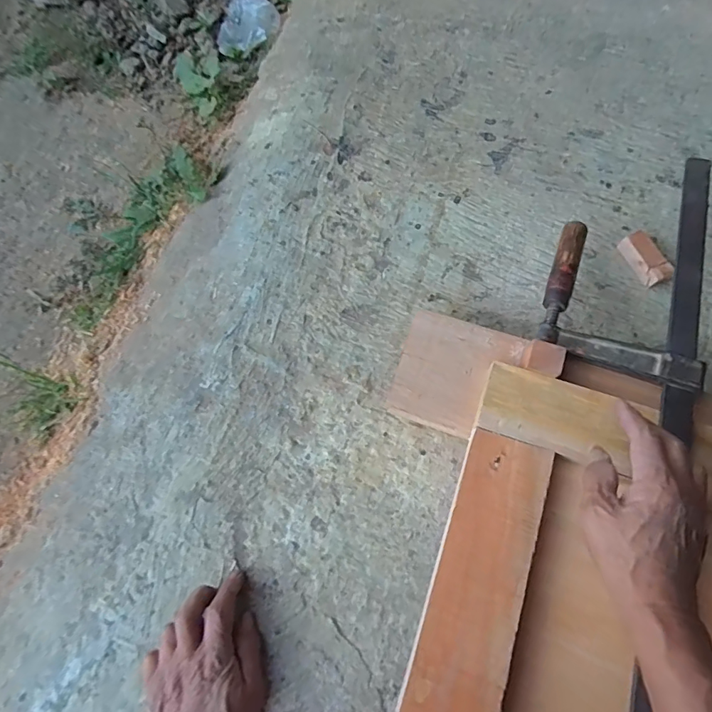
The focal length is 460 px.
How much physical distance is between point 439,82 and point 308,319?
0.44m

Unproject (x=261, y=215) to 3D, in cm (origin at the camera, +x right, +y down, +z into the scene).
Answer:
(-13.1, -20.0, 64.9)

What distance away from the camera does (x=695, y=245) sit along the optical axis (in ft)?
1.51

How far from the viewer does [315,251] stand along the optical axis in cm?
62.2

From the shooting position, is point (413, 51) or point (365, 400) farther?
point (413, 51)

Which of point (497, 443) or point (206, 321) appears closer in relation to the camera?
point (497, 443)

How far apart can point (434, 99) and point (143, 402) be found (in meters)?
0.60

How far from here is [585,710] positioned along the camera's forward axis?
1.310ft

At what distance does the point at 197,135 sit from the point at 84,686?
0.79m

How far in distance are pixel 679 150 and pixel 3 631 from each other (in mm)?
1056

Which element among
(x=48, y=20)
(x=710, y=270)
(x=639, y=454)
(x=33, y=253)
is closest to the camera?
(x=639, y=454)

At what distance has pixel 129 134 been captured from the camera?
85.2 cm

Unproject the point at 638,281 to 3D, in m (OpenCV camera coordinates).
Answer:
(0.368, -0.097, 0.552)

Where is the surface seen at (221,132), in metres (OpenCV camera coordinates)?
(-0.235, -0.399, 0.809)

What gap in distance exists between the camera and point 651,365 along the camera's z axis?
44.0cm

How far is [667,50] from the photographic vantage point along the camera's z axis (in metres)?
0.64

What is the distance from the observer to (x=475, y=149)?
636 millimetres

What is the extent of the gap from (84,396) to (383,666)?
0.52 meters

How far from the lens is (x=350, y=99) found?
0.68 m

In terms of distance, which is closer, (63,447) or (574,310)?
(574,310)

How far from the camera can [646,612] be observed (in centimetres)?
29.2

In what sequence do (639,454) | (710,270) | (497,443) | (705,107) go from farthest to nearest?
(705,107) > (710,270) > (497,443) > (639,454)

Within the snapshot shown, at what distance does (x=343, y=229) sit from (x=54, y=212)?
528 mm
